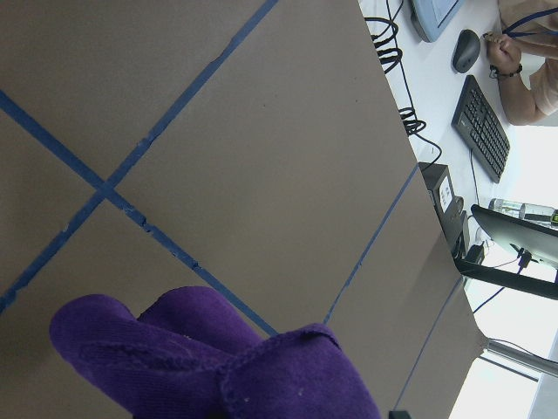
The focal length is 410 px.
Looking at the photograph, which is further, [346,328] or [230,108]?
[346,328]

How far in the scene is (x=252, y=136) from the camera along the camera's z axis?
0.453m

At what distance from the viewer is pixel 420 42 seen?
0.849 meters

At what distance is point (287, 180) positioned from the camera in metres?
0.506

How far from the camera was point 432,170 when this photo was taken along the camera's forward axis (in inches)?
36.17

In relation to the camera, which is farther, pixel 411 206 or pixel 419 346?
pixel 419 346

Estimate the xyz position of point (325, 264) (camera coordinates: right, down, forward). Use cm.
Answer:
(6.8, 7.7, 59.9)

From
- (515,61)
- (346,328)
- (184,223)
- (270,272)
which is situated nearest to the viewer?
(184,223)

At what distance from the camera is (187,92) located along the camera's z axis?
38.6cm

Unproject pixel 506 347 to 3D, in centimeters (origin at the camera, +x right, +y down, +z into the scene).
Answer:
(70.7, 42.2, 125.6)

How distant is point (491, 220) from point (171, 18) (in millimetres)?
771

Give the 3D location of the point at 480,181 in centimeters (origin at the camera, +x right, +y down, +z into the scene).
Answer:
(62.4, -9.5, 125.5)

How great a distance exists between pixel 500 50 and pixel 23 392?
125.4cm

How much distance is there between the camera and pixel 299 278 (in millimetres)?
562

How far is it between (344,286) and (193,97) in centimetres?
39.2

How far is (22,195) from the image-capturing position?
1.002 ft

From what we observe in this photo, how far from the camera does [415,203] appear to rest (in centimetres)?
76.5

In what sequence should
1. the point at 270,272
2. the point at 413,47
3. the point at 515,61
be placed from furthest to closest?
the point at 515,61
the point at 413,47
the point at 270,272

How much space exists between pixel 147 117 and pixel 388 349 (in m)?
0.655

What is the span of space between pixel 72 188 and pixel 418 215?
63.3cm

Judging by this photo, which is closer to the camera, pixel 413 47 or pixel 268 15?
pixel 268 15

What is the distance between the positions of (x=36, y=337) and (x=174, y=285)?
129 mm

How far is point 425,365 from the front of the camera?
96.2 centimetres
